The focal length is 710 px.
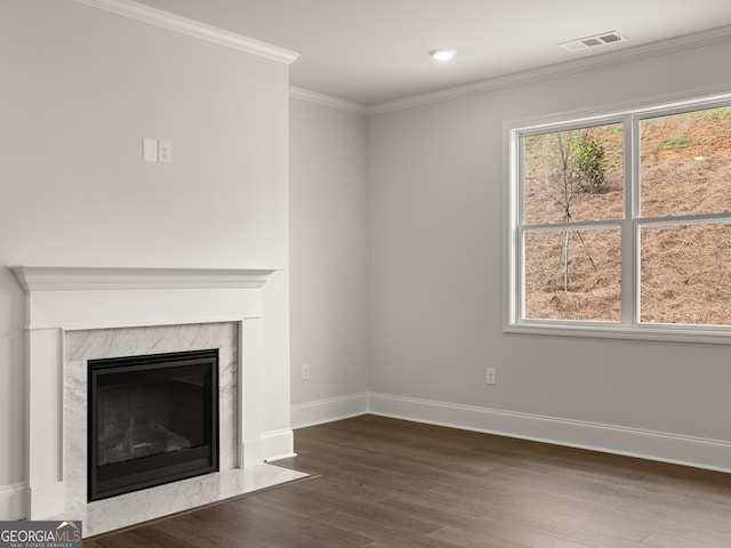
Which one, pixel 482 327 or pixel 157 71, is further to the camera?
pixel 482 327

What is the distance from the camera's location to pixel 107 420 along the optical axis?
371 centimetres

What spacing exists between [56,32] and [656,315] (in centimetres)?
380

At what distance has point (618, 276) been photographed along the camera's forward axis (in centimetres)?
468

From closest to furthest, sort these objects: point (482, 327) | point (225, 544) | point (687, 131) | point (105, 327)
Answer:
point (225, 544) < point (105, 327) < point (687, 131) < point (482, 327)

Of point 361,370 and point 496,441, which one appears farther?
point 361,370

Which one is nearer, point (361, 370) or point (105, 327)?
point (105, 327)

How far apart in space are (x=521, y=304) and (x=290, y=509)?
7.99ft

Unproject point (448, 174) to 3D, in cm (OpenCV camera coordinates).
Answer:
(64, -77, 545)

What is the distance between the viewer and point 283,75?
179 inches

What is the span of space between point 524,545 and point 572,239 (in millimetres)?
2498

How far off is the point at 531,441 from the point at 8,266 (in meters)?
3.46

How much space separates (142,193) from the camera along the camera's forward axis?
380 cm

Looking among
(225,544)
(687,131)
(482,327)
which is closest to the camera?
(225,544)

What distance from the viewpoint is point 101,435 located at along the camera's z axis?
3.67 meters

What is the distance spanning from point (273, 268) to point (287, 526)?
1604 millimetres

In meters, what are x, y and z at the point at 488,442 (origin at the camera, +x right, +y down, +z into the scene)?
(0.84, 1.16, 4.88)

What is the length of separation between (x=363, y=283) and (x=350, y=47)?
2151 mm

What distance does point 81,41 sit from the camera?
3.54 metres

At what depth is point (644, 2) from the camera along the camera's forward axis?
371 cm

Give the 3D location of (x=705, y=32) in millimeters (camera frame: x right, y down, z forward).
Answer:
(1994, -1417, 4160)

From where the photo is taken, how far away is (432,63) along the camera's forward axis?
480 centimetres

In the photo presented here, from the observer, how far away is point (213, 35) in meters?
4.11
